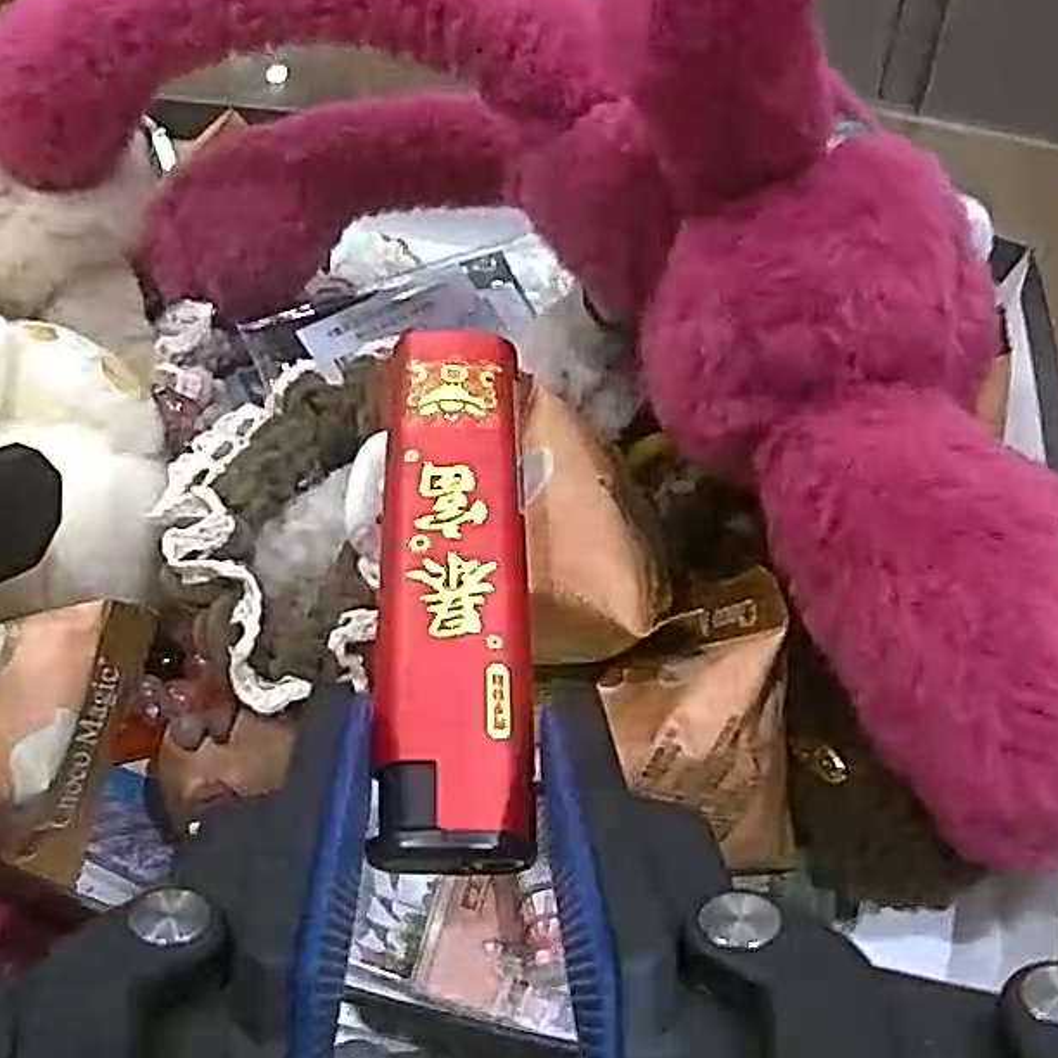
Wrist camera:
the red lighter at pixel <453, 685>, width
1.8 cm.
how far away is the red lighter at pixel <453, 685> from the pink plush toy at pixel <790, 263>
7.6 cm.
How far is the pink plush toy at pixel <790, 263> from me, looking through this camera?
14.6 cm.
